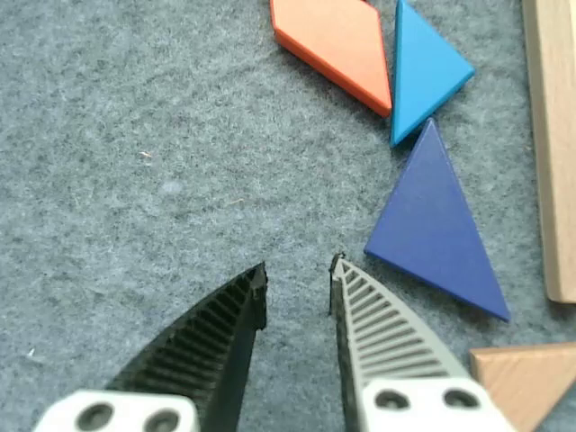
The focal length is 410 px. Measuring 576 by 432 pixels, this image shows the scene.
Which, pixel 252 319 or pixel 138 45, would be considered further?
pixel 138 45

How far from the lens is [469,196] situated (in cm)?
13.4

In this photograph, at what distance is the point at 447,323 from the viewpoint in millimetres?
131

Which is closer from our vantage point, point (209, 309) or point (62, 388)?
point (209, 309)

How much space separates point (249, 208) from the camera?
5.61 inches

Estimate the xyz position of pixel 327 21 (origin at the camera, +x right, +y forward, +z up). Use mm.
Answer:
(13, 134, 64)

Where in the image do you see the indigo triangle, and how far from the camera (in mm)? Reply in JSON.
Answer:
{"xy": [436, 229], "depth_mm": 124}

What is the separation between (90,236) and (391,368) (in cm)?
11.6

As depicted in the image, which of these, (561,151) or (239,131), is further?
(239,131)

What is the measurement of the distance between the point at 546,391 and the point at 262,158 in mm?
112

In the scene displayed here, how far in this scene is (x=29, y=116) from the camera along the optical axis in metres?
0.157

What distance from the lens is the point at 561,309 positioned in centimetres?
12.7

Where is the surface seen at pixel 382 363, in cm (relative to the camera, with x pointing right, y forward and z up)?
(2.0, 8.6, -3.1)

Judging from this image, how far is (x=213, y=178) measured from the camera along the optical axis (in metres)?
0.145

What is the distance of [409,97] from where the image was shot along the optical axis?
0.423 ft

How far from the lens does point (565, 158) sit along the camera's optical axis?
0.122 m

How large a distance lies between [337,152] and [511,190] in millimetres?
58

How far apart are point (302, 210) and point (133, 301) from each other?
6.8cm
